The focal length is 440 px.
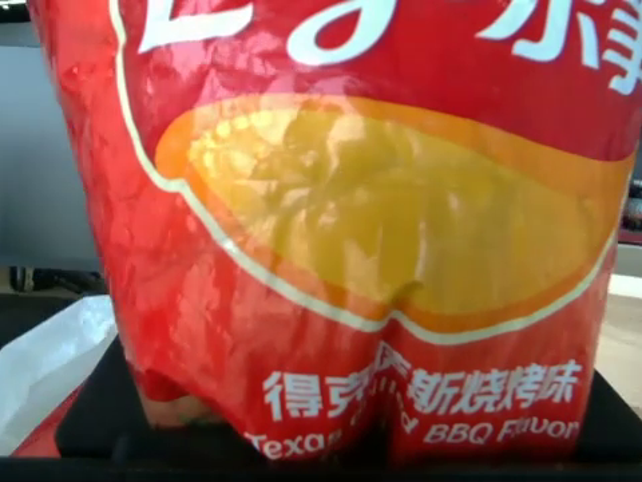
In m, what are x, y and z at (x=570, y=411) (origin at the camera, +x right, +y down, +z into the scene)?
(0.036, 0.025, 0.065)

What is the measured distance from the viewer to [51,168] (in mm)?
514

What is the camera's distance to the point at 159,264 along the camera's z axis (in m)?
0.056

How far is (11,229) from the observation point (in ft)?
1.689

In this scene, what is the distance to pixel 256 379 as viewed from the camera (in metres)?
0.056

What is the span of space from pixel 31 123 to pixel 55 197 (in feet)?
0.314

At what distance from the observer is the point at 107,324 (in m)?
0.283

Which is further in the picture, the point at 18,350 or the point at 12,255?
the point at 12,255

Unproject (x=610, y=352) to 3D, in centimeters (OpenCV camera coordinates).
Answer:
(30.7, 11.9, 47.8)

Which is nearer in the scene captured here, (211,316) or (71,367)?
(211,316)

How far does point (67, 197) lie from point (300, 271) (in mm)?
557

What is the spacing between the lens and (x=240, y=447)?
0.197 feet

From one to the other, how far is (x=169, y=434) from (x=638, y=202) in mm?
1658

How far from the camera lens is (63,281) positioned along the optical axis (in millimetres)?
666

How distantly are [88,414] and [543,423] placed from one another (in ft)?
0.226

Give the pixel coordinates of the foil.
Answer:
(377, 241)

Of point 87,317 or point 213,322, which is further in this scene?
point 87,317

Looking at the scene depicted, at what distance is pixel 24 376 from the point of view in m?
0.246
